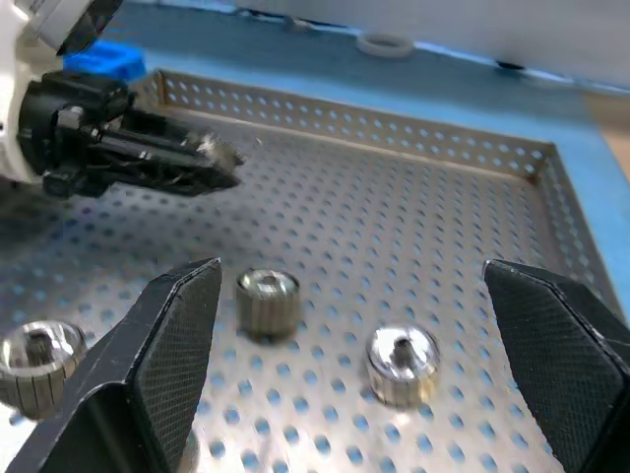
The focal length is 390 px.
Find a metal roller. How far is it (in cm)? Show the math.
Location: (268, 293)
Opposite edges: (268, 269), (268, 335)
Span in pixels = 335 - 269 = 66 px
True span: about 3.6 cm
Depth = focal length * true span / span in pixels = 390 * 3.6 / 66 = 21.3 cm
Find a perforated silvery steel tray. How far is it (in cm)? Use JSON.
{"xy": [386, 209], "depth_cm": 29.9}
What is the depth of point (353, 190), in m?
0.315
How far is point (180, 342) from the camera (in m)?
0.073
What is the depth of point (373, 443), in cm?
16.9
